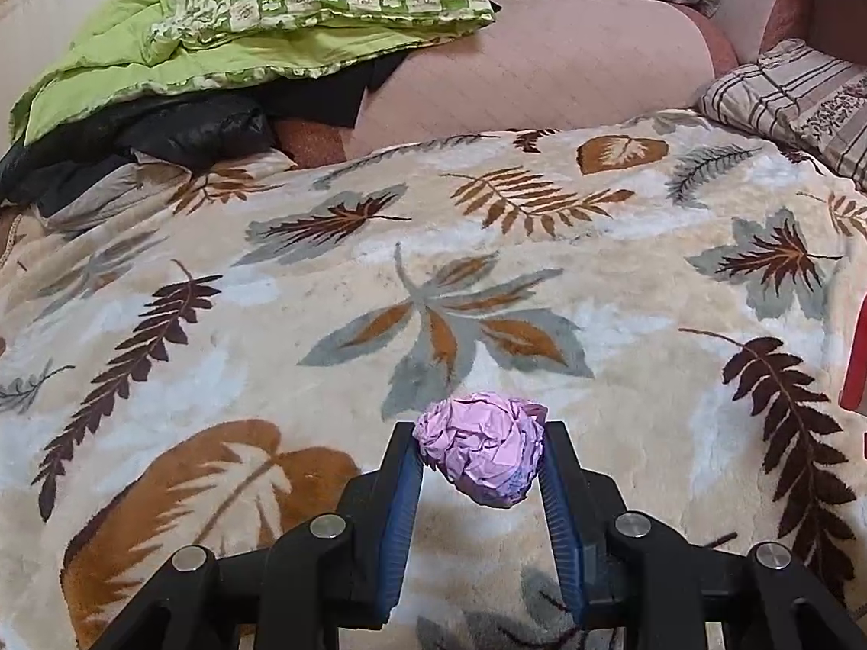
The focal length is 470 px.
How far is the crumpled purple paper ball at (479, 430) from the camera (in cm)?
11.5
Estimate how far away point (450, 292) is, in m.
0.289
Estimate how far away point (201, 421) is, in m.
0.202
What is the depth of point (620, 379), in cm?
22.5
